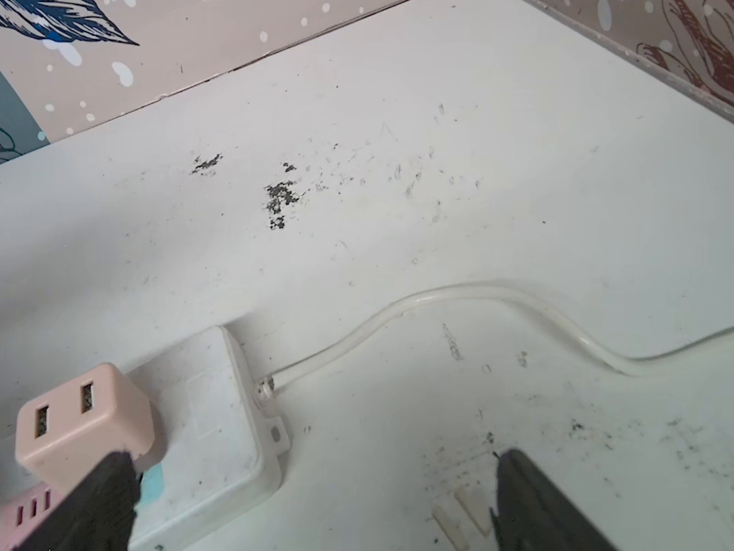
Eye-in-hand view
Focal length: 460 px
Would a 10 centimeters advance of the TCP along its approach vector fall short of the plug at x=91, y=416? (Y/N) N
The plug at x=91, y=416 is on the left or the right of the end effector? left
